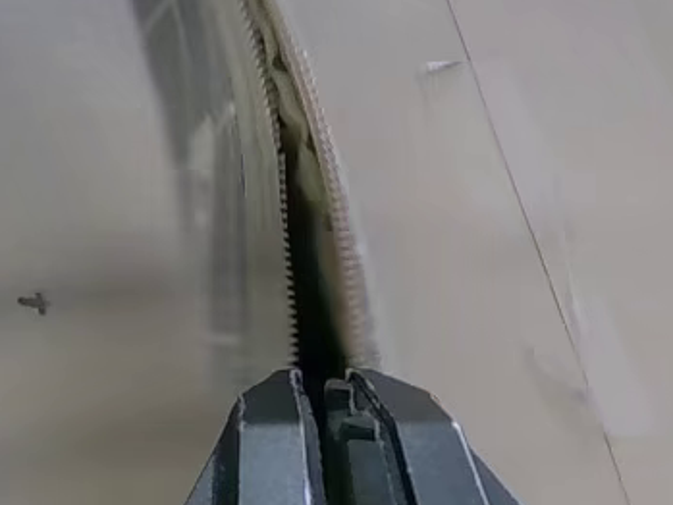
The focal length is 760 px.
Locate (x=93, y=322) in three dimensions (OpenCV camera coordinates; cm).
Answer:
(-7.4, 2.1, 22.3)

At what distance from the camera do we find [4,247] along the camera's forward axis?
0.720ft

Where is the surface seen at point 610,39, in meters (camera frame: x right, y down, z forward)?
(0.152, -0.118, 0.457)

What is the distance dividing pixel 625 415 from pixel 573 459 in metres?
0.042

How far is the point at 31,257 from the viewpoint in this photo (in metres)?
0.223

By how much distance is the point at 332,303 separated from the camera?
0.099 m

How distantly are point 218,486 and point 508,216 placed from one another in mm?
300

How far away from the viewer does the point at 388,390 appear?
0.275 ft

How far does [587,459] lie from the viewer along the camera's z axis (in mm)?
318

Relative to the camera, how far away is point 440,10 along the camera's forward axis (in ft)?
1.264

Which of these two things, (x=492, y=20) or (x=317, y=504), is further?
(x=492, y=20)

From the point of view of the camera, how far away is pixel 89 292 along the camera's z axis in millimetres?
227

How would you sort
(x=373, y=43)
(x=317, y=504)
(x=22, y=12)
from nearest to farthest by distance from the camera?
(x=317, y=504) < (x=22, y=12) < (x=373, y=43)

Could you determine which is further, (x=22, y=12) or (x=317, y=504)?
(x=22, y=12)

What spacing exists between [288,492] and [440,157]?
11.39 inches

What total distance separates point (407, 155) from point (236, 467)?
274 millimetres

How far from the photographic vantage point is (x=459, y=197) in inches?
13.40

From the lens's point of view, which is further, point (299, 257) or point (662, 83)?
point (662, 83)

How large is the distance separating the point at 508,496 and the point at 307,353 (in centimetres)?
3.5

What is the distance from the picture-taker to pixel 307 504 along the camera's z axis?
6.5 centimetres

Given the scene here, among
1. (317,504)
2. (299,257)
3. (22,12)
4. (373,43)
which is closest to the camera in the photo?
(317,504)

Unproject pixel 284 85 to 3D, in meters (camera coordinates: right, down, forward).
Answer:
(-0.007, -0.022, 0.105)

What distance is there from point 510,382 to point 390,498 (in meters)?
0.255
